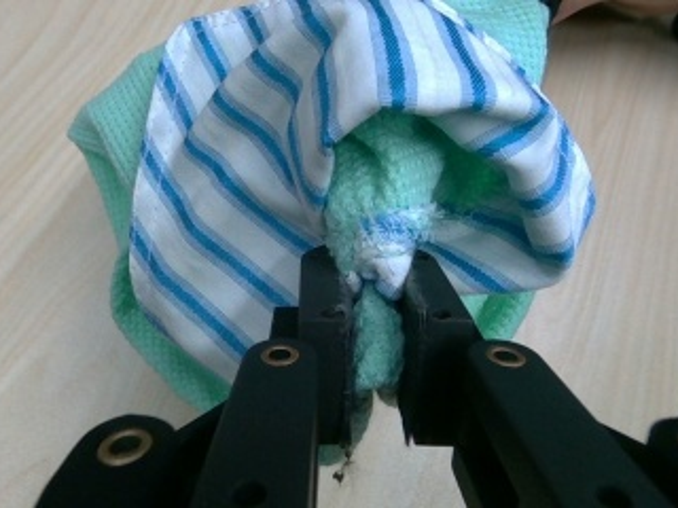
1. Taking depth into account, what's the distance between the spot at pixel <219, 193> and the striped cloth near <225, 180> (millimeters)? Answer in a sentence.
A straight line from the spot at pixel <219, 193> to the striped cloth near <225, 180> would be 3 mm long.
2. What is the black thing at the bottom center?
a robot gripper
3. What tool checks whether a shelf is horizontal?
a spirit level
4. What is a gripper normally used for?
grasping and holding objects
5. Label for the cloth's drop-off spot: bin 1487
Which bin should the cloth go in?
The cloth should go in bin 1487.
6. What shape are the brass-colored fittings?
The brass-colored fittings are round, like rings.
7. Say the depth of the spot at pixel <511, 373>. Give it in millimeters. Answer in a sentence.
The spot at pixel <511, 373> has a depth from the camera of 67 mm.
